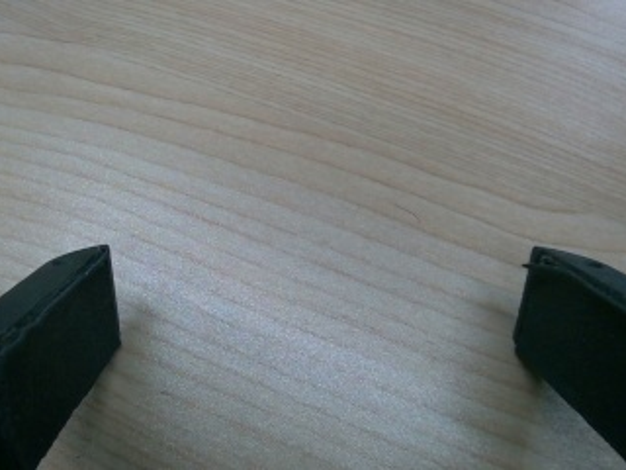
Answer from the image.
Estimate the distance between the camera and the point at (267, 79). In m, please.

0.132 m

Give me the depth of the point at (32, 46). In m, please.

0.133 m

Has the point at (249, 165) got more than 0.2 m of space between it and the camera?

nope

Looking at this photo, would you say the point at (134, 51) is nearer to the camera than the point at (47, 155)?

nope

How far off is the point at (509, 284) from the point at (267, 79)? In m, please.

0.090 m

